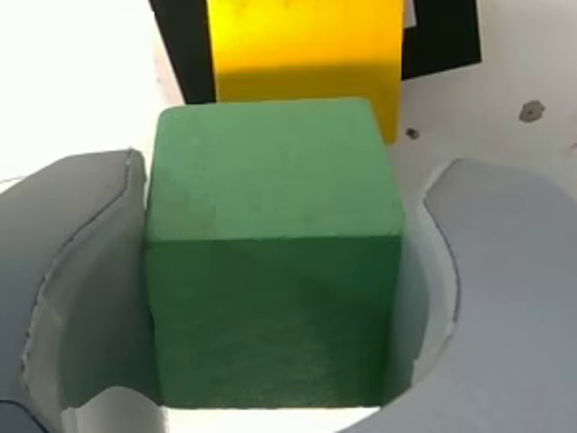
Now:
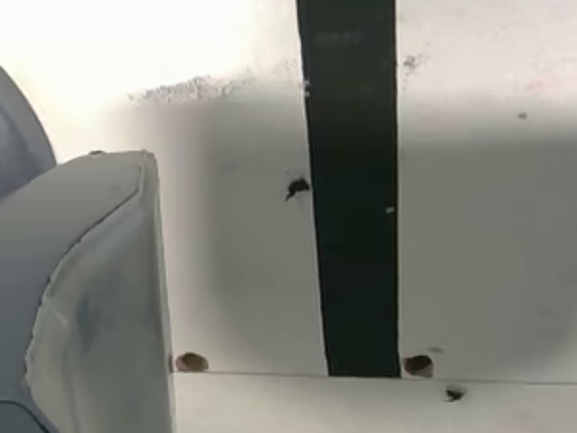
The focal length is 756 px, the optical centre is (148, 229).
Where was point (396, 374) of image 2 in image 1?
out of view
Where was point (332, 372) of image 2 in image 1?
out of view
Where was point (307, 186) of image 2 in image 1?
out of view
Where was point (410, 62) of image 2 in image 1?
out of view
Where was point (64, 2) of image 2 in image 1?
out of view
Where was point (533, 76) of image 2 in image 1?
out of view
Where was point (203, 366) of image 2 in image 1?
out of view
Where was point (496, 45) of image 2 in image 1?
out of view
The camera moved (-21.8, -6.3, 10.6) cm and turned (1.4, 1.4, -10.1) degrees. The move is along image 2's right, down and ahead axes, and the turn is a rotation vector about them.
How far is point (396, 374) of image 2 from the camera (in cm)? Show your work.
In image 1: out of view, so can't triangulate
Depth by eye ≈ 21.3 cm
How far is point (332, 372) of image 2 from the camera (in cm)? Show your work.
In image 1: out of view, so can't triangulate
Depth by eye ≈ 21.8 cm
